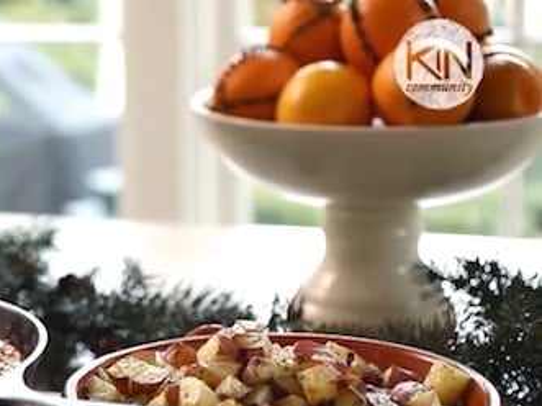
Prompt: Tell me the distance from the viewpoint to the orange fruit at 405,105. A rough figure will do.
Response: About 1.7 m from the camera.

